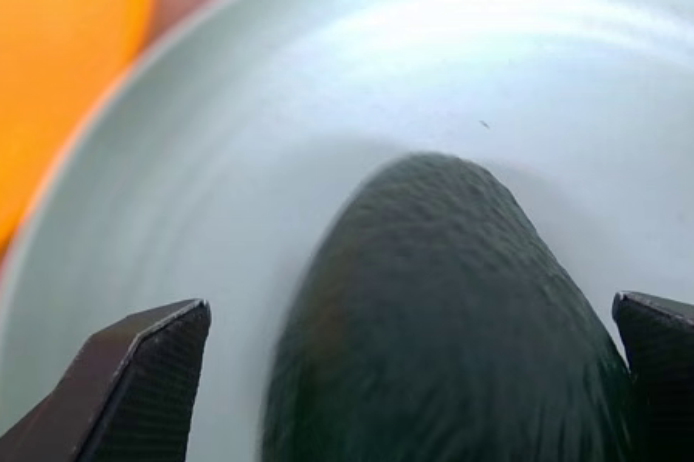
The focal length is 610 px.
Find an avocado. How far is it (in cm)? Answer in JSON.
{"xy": [461, 422], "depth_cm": 7.5}
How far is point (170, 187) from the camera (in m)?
0.141
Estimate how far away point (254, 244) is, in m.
0.137
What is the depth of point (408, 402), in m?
0.077
